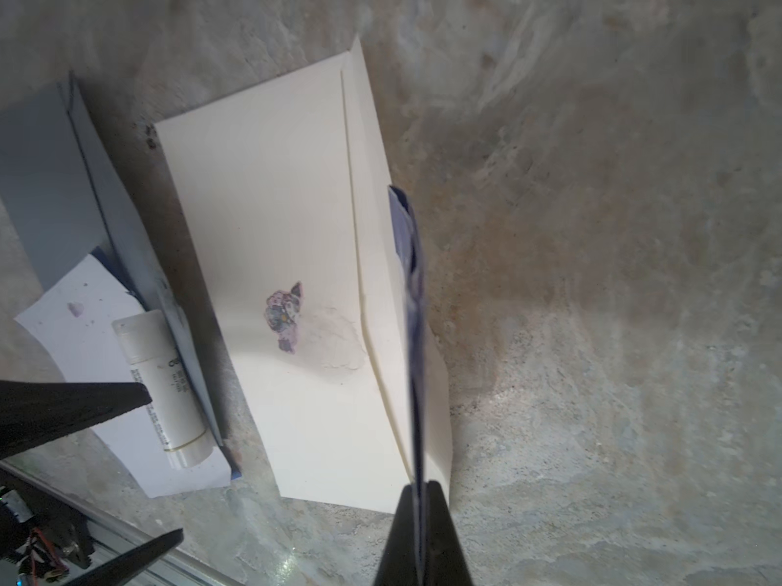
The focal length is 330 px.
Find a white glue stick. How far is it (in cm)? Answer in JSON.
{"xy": [142, 332], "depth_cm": 20.0}
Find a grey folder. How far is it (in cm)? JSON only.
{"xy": [37, 143], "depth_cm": 20.4}
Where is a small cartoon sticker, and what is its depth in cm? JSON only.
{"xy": [282, 310], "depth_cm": 18.2}
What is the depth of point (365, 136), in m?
0.14
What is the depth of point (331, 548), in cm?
22.9
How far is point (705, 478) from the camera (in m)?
0.14
